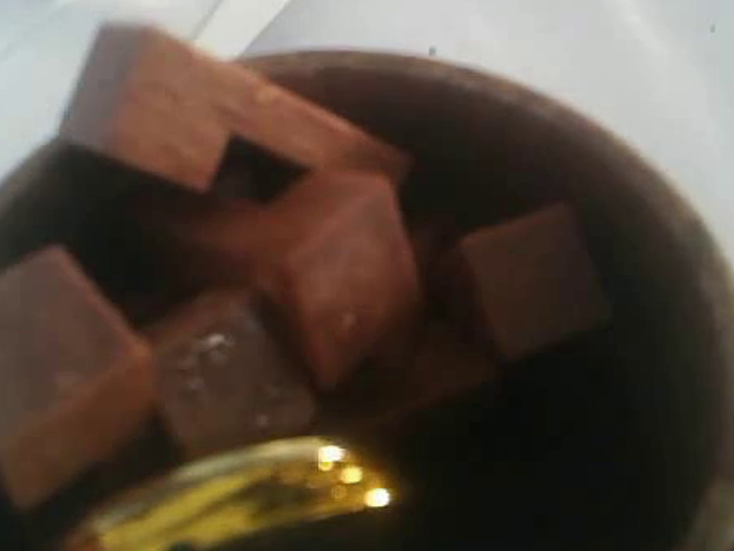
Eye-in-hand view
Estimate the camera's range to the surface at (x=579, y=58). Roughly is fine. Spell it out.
Fifty-five centimetres
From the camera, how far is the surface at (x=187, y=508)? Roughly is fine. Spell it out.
Eight centimetres
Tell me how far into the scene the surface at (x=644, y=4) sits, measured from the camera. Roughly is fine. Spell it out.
Fifty-five centimetres
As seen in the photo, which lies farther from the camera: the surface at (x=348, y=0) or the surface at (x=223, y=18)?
The surface at (x=348, y=0)
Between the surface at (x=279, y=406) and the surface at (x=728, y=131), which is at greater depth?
The surface at (x=728, y=131)
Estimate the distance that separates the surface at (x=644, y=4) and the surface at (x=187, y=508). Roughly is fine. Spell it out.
Fifty-five centimetres
